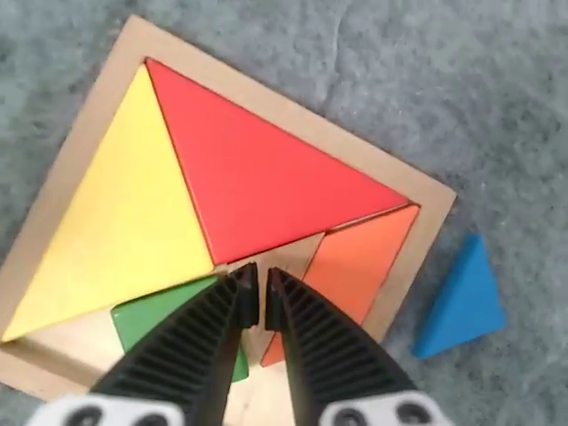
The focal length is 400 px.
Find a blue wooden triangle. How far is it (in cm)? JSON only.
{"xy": [461, 302], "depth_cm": 14.1}
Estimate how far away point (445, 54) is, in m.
0.14
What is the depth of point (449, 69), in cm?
14.6
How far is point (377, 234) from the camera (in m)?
0.14
